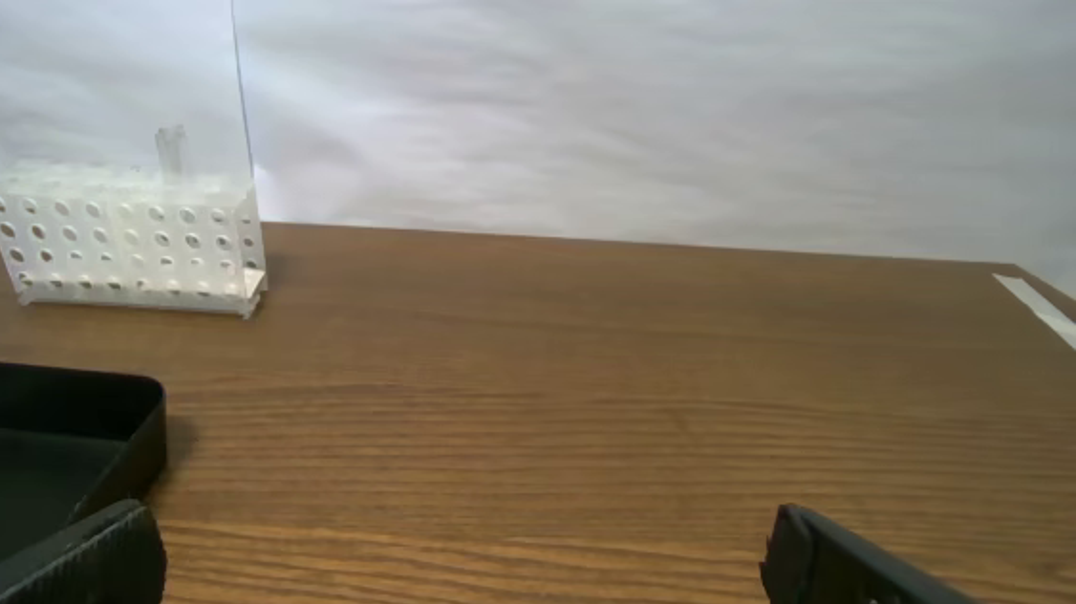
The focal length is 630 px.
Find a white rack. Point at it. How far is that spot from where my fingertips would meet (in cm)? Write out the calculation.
Where the fingertips would meet: at (463, 542), depth ≈ 9.9 cm
White rack: at (117, 237), depth ≈ 44.8 cm
Ahead = object depth − fingertip depth = 44.8 − 9.9 = 34.9 cm
Right of the fingertips ≈ -24.8 cm
Down from the fingertips ≈ -11.1 cm
Total distance = √(ahead² + right² + down²) = √(34.9² + (-24.8)² + (-11.1)²) = 44.2 cm
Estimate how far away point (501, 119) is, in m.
0.573
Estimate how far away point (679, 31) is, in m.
0.528
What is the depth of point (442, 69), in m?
0.551
